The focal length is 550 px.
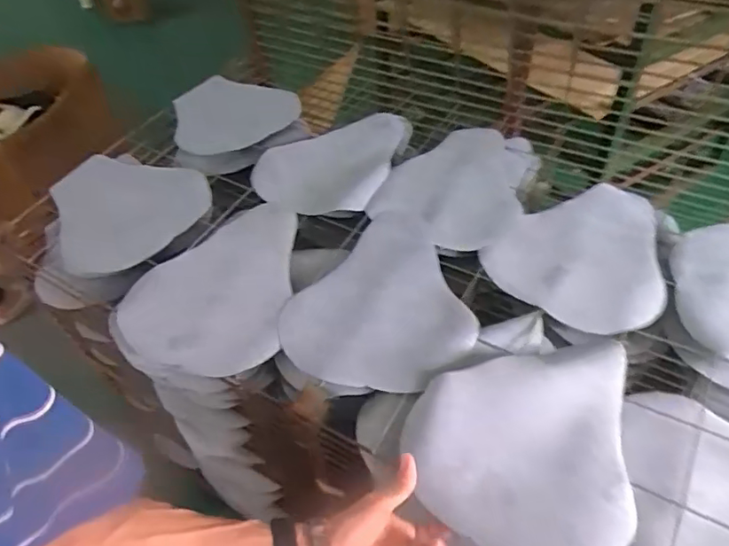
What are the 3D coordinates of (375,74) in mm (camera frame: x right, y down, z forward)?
(23, -417, 1147)

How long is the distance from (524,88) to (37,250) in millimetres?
881

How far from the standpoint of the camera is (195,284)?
812mm

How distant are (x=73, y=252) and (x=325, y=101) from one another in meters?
0.654

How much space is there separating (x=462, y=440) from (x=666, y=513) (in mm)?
211

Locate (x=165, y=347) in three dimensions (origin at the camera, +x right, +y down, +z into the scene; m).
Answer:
(-0.272, 0.102, 0.746)

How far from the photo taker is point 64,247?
89.5 cm

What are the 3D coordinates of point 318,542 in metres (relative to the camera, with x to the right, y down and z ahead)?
(-0.041, 0.245, 0.495)

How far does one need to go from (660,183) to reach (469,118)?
0.376 m

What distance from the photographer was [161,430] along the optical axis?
1.286 m

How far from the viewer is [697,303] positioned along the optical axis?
2.373 ft

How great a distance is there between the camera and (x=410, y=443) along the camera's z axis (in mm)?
615

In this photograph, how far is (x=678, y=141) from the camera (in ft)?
2.991

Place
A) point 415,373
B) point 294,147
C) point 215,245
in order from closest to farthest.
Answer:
point 415,373
point 215,245
point 294,147

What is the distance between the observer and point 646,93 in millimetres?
907

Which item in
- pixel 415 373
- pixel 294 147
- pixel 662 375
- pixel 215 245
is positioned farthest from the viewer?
pixel 294 147

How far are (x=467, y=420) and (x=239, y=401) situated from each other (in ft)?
1.038

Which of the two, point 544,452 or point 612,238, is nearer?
point 544,452

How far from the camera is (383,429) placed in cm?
63.0

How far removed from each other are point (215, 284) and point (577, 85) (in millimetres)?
700

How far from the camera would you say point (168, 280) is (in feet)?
2.683

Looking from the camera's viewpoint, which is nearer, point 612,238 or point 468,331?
point 468,331

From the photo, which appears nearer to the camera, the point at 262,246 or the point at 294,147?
the point at 262,246
